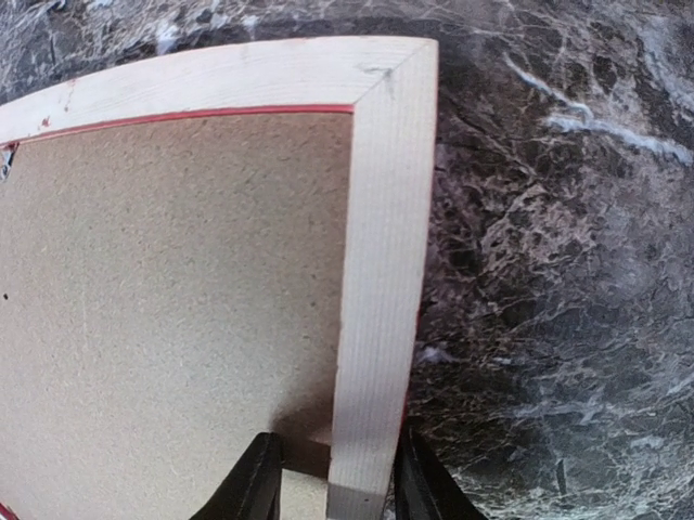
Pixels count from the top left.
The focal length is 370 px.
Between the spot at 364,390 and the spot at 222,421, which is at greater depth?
the spot at 222,421
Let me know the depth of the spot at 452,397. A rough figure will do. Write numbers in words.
four inches
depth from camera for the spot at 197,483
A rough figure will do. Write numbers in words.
four inches
